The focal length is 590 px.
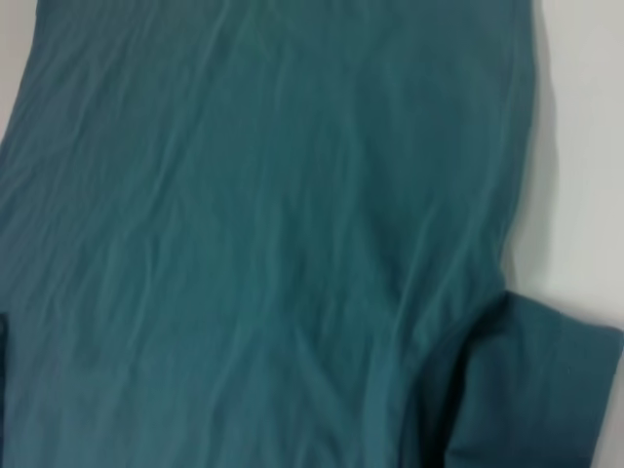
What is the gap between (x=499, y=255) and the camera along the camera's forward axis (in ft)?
0.817

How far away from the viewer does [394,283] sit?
0.897 feet

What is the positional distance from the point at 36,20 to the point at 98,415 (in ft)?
1.714

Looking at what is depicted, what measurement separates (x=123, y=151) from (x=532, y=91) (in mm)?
310

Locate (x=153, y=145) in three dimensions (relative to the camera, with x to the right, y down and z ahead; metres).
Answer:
(-0.121, -0.067, 0.437)

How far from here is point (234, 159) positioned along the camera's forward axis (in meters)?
0.378

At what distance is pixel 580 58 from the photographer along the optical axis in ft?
0.887

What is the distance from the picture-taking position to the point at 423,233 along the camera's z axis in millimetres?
276

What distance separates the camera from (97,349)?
1.243 feet

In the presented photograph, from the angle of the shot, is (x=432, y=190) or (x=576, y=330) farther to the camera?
(x=432, y=190)

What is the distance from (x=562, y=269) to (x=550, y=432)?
0.064 m

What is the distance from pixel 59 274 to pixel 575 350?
14.19 inches

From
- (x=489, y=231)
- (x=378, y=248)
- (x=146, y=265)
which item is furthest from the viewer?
(x=146, y=265)

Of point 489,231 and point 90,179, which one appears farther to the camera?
point 90,179

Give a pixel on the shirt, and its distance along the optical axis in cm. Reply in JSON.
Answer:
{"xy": [253, 224], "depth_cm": 34.4}

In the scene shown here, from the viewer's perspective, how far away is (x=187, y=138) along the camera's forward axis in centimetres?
41.6

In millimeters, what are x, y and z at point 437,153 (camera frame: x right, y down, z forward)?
(59, -41, 291)

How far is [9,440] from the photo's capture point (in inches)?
15.45
